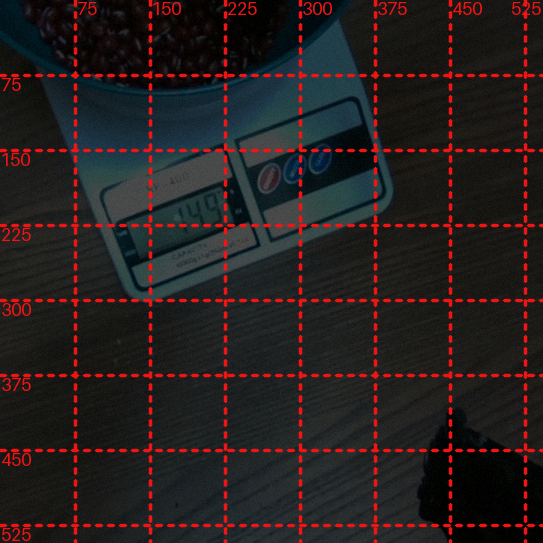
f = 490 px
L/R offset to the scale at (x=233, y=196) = 15 millimeters right
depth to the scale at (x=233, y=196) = 251 millimeters
